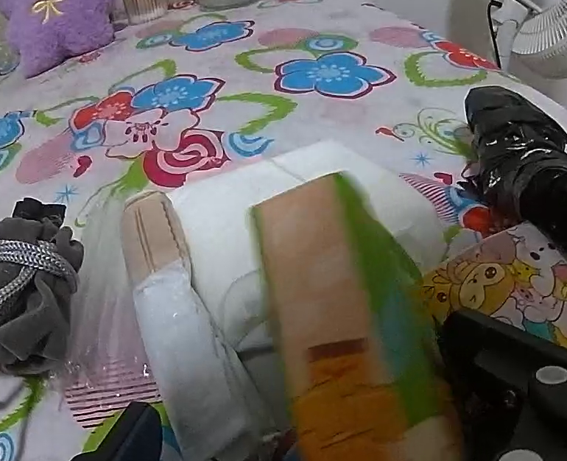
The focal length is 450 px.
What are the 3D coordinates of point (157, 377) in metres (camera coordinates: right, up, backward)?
(-0.035, -0.040, -0.117)

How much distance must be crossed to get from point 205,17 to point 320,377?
49.9 cm

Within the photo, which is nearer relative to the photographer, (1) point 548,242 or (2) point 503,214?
(1) point 548,242

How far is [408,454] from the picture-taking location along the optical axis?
0.066m

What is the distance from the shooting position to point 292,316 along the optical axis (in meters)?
0.086

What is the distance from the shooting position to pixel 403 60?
0.313m

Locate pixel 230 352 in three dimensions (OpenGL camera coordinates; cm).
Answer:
(-1.4, -3.2, -11.6)

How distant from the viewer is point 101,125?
0.293 metres

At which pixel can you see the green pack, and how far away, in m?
(360, 354), 0.077 m

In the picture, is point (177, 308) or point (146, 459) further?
point (177, 308)

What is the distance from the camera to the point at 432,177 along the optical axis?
205mm

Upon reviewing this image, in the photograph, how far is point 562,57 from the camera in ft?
1.813

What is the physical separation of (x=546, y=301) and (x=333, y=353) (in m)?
0.077

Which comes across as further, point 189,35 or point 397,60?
point 189,35

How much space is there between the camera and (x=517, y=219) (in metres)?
0.147

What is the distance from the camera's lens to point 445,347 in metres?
0.105

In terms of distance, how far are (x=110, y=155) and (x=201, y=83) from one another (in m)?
0.097

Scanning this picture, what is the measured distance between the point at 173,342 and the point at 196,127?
0.177 metres
